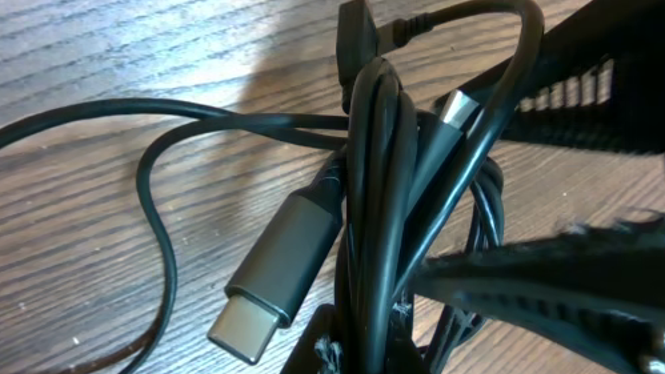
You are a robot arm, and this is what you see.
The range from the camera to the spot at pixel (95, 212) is 7 in.
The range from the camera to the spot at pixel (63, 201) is 7 in.
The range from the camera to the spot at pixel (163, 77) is 7 in.
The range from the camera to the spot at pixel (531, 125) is 6 in.
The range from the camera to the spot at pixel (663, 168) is 13 in.
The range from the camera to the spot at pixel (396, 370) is 3 in.
